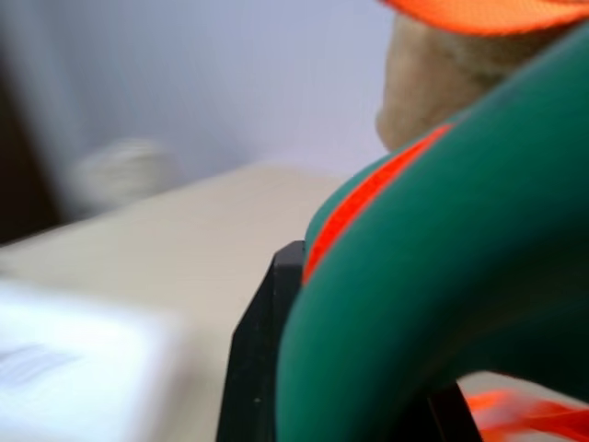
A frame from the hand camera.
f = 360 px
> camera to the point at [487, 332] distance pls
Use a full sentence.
The distance between the lens and the point at [487, 332] is 2.6 in.
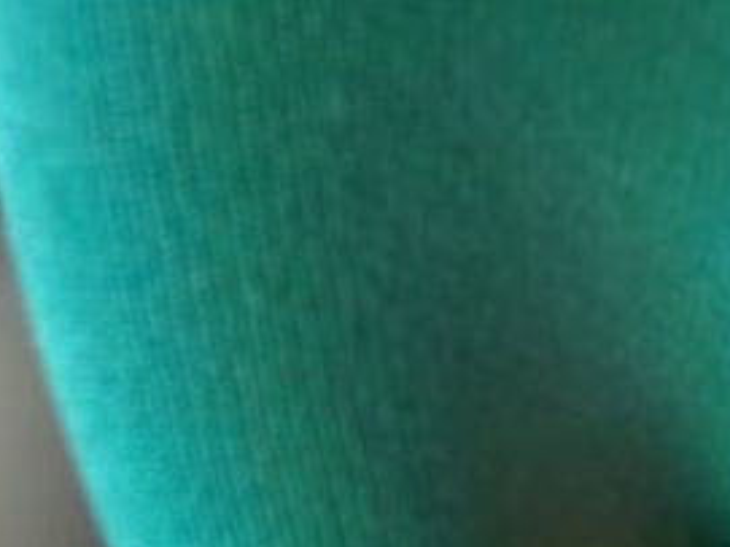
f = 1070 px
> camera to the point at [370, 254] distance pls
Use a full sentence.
The distance between the lens and the point at [370, 254] is 2.1 in.
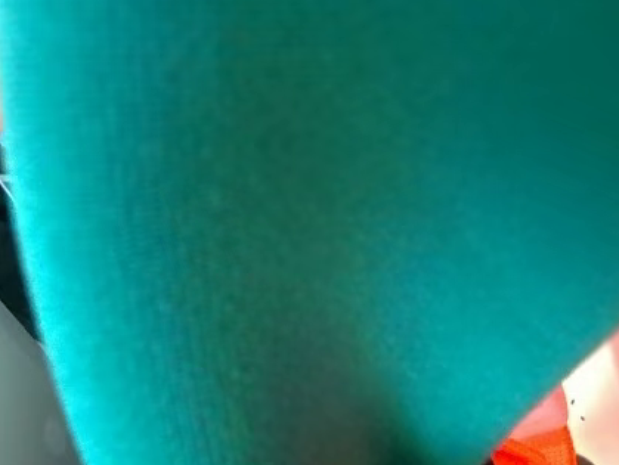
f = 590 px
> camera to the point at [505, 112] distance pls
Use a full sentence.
The distance between the lens and the point at [505, 112] is 2.3 in.
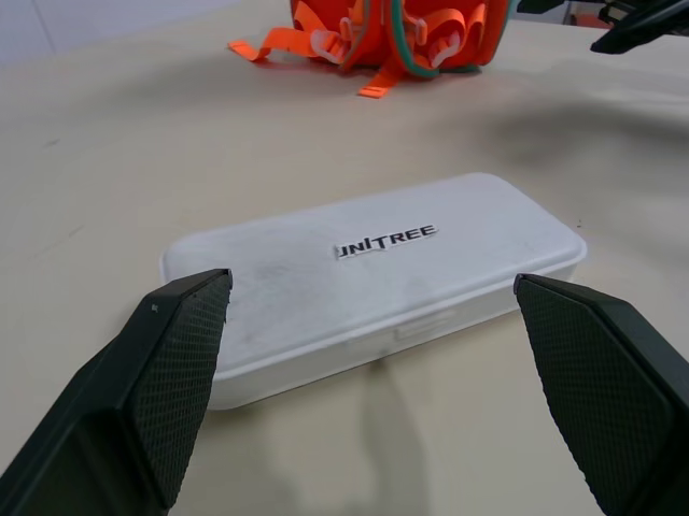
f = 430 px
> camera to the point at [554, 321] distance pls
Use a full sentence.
The distance between the lens and the point at [554, 321] is 3.4 in.
